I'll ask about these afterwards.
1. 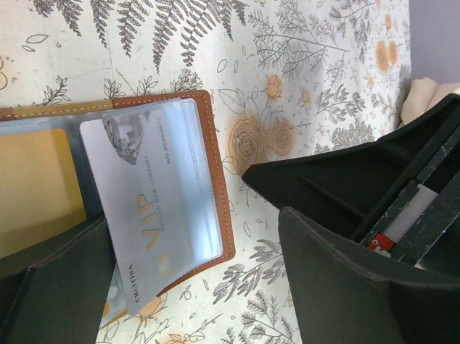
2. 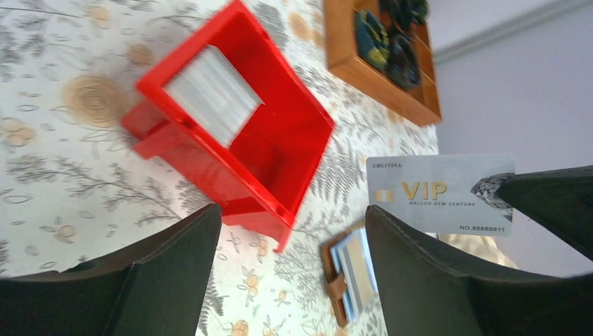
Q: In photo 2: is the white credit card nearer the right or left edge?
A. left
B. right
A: B.
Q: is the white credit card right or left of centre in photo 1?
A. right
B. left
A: B.
